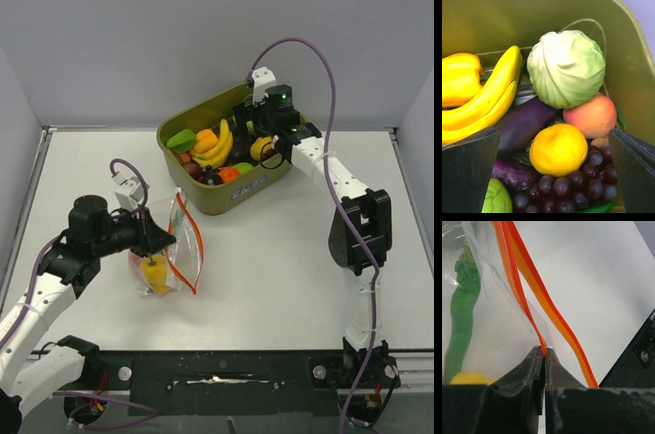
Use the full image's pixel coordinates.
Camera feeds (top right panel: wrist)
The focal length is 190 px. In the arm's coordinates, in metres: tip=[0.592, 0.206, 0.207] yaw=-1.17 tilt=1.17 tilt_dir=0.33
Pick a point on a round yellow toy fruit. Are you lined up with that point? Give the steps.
Round yellow toy fruit: pixel (558, 148)
Where the gripper would land if lowered straight down: (541, 141)
Offset right in the picture ≈ 0.019 m
Offset up in the picture ≈ -0.009 m
Picture right, in the arm's axes = (cos(yaw), sin(yaw)) = (cos(-1.17), sin(-1.17)) = (0.390, -0.921)
Picture up, in the arm's axes = (-sin(yaw), cos(yaw)) = (0.921, 0.390)
Move = offset right × picture right + offset up × picture up = 0.019 × (0.390, -0.921) + (-0.009) × (0.921, 0.390) = (-0.001, -0.021) m
Target = tip + move = (0.592, 0.206) + (-0.001, -0.021) = (0.591, 0.185) m
Distance to move = √((-0.001)² + (-0.021)²) = 0.021 m
Lined up (within 0.02 m)? 0.021 ≥ 0.02, so no
